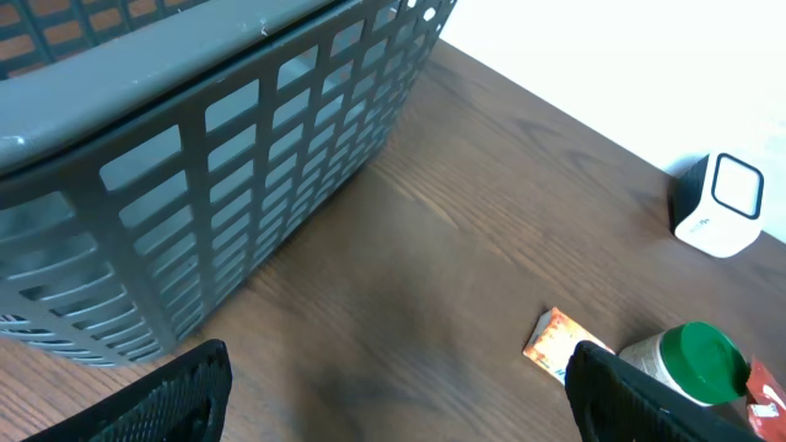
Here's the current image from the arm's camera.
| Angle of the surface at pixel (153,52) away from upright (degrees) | 84 |
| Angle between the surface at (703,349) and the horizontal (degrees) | 2 |
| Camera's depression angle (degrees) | 53 |
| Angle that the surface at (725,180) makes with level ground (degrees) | 17 |
